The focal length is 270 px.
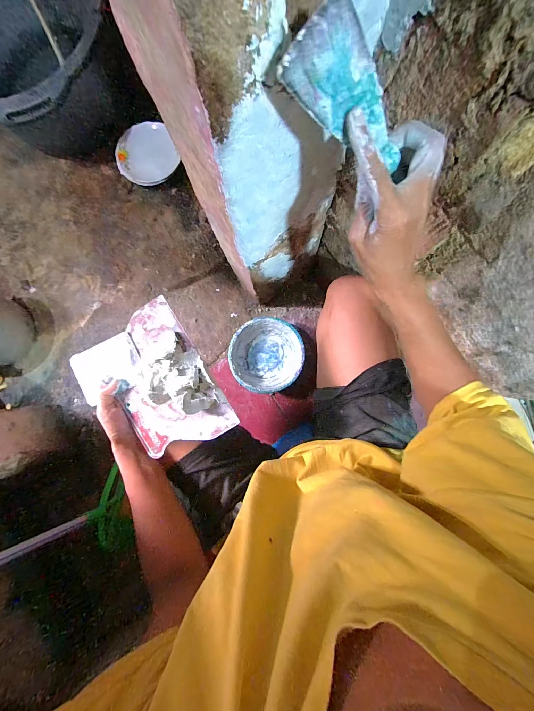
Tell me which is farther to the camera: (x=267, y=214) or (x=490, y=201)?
(x=267, y=214)

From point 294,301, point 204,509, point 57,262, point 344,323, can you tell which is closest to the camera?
point 204,509

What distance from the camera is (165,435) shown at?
40.3cm

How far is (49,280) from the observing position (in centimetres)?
91.8

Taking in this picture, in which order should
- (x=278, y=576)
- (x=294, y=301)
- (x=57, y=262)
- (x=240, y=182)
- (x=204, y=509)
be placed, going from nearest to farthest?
(x=278, y=576)
(x=240, y=182)
(x=204, y=509)
(x=294, y=301)
(x=57, y=262)

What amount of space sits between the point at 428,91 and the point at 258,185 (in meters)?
0.172

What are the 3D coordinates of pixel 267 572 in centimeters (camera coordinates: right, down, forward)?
(0.1, 20.4, 25.6)

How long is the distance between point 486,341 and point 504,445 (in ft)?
0.816

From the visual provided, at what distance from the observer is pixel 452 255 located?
393mm

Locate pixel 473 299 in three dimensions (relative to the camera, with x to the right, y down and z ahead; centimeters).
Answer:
(31.5, -8.5, 41.6)

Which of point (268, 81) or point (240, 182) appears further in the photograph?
point (240, 182)

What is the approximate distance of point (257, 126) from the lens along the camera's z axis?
0.237 m

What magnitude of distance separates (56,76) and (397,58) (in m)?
1.091

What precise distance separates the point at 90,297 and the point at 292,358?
27.10 inches

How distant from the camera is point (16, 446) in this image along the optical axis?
0.636 m

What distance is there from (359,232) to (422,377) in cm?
18.7

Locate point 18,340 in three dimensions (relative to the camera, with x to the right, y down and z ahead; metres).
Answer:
(-0.808, -0.050, 0.890)

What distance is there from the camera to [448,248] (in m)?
0.392

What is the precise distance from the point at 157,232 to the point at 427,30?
89.5 centimetres

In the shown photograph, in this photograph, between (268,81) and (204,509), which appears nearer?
(268,81)

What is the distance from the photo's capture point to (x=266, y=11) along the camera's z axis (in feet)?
0.543

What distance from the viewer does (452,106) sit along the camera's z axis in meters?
0.229

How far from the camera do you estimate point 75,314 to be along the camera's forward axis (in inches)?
35.29
